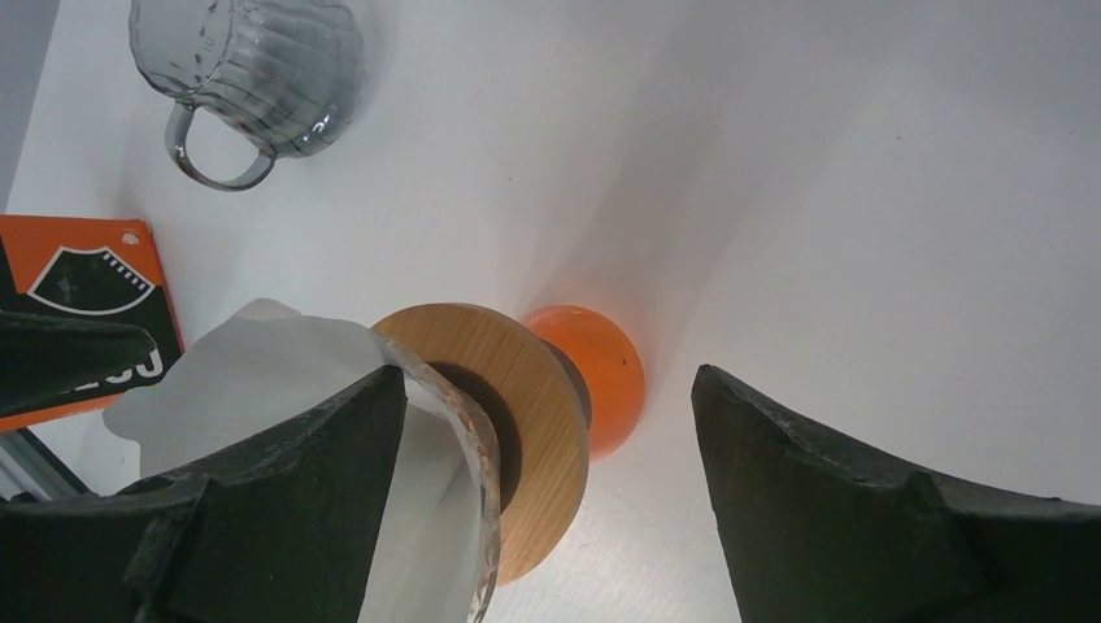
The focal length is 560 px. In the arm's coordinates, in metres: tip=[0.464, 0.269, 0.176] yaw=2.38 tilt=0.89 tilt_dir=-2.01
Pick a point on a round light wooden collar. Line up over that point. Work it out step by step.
Round light wooden collar: pixel (464, 338)
Going straight down, the gripper lands at: (661, 325)
Gap right in the picture ≈ -0.039 m
Gap up in the picture ≈ 0.007 m, after correcting for the viewing angle (in raw pixels, the point is below the landing spot)
Picture right, in the arm's axes = (cos(yaw), sin(yaw)) = (cos(2.38), sin(2.38)) = (-0.724, 0.690)
Picture up, in the arm's axes = (-sin(yaw), cos(yaw)) = (-0.690, -0.724)
Move = gap right × picture right + gap up × picture up = -0.039 × (-0.724, 0.690) + 0.007 × (-0.690, -0.724) = (0.023, -0.032) m
Target = tip + move = (0.464, 0.269) + (0.023, -0.032) = (0.487, 0.237) m
Distance to move = √(0.023² + (-0.032)²) = 0.039 m
Lined up to begin with (within 0.02 m)? 0.039 ≥ 0.02, so no
